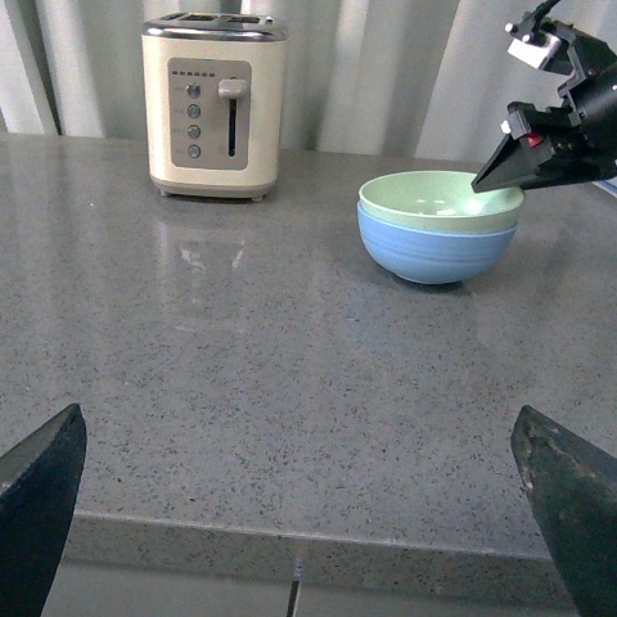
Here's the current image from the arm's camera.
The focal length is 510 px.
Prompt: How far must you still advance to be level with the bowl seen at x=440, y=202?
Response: Approximately 0.382 m.

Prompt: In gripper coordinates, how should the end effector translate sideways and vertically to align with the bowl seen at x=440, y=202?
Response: Right by 0.170 m, then down by 0.075 m.

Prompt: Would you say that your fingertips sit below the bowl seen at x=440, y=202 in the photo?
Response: Yes.

